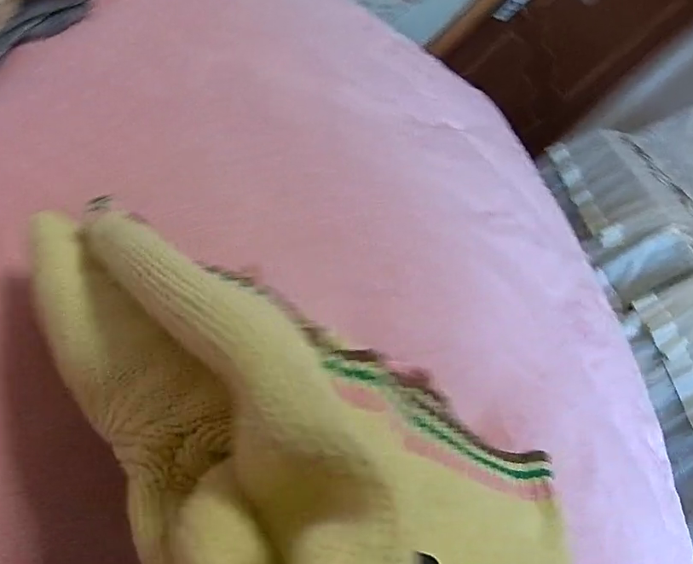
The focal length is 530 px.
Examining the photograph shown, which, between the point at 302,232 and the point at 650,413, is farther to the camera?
the point at 650,413

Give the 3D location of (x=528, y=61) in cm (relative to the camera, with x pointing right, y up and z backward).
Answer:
(98.9, 123.6, -258.3)

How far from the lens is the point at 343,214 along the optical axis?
0.380 meters

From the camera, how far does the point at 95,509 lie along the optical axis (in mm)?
141

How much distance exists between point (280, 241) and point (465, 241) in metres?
0.262

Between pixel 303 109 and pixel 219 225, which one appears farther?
pixel 303 109

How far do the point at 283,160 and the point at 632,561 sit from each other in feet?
1.419

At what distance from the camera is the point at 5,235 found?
18.5cm

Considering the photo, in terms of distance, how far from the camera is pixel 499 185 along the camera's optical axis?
2.602 ft

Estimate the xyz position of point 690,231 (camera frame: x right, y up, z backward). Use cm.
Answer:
(100.9, 19.4, -130.3)

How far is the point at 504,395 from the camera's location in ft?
1.213

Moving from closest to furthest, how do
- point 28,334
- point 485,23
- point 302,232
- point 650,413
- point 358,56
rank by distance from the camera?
point 28,334 < point 302,232 < point 650,413 < point 358,56 < point 485,23

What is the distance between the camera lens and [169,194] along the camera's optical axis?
0.272m

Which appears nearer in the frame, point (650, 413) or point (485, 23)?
point (650, 413)

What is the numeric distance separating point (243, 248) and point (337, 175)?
16.4 centimetres

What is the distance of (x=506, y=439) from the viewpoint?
333 millimetres

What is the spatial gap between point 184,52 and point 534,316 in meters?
0.413

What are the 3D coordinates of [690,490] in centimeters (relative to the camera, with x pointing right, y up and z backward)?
(78.8, -42.2, -92.7)

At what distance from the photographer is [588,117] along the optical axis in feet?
9.032

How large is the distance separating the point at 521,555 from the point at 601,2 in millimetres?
2979

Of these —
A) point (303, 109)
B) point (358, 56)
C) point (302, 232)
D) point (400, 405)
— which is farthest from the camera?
point (358, 56)

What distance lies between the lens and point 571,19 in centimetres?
239.6

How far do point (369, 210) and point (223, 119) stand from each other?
0.132m
